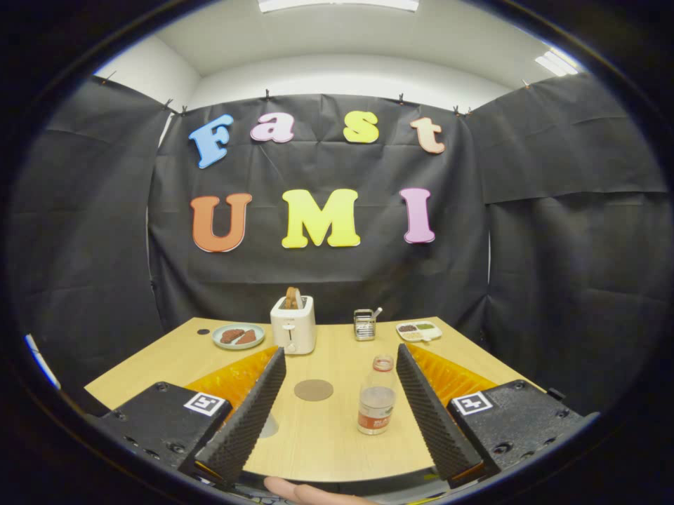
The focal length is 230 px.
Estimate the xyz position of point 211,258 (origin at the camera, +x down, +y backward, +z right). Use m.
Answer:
(0.027, -0.973, -0.591)

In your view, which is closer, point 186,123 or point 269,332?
point 269,332

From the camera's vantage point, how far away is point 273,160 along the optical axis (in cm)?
102.6

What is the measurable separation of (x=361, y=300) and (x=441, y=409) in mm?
951

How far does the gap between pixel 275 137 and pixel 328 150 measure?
0.30 metres

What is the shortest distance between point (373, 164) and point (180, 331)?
4.055ft

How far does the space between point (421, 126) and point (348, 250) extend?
0.94 metres

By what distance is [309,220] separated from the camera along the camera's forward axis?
101.3 centimetres

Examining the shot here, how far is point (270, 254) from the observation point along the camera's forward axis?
989 mm

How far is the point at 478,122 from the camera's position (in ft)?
3.24

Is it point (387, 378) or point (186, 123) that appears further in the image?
point (186, 123)

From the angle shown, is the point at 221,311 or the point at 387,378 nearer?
the point at 387,378

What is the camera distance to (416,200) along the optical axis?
41.09 inches

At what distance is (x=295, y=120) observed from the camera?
104.1 cm

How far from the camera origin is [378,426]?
11.06 inches

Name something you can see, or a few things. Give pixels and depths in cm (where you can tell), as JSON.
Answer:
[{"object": "plate", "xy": [238, 337], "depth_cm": 70.7}, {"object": "light wooden table", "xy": [334, 435]}, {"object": "white toaster", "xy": [293, 324], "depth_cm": 61.7}, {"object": "clear bottle", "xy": [377, 395]}, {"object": "small metal rack", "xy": [365, 324], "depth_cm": 74.8}, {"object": "round brown coaster", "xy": [314, 389], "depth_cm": 44.6}]

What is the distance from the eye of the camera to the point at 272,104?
103.8 centimetres

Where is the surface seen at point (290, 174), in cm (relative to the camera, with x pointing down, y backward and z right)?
(-43.0, -102.8, -22.3)
